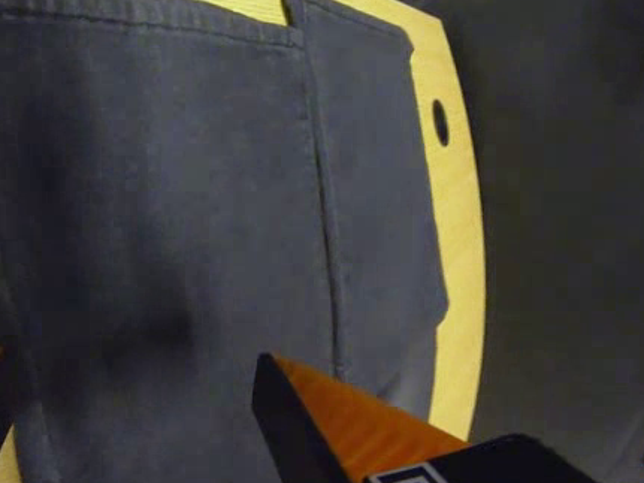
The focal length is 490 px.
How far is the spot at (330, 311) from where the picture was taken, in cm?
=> 32.2 centimetres.
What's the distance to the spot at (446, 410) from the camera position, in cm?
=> 66.6 centimetres.
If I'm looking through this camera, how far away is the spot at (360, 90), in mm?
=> 373 millimetres.
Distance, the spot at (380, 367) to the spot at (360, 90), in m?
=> 0.257 metres.
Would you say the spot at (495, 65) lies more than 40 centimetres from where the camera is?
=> Yes.
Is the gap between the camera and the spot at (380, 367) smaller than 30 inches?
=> Yes.
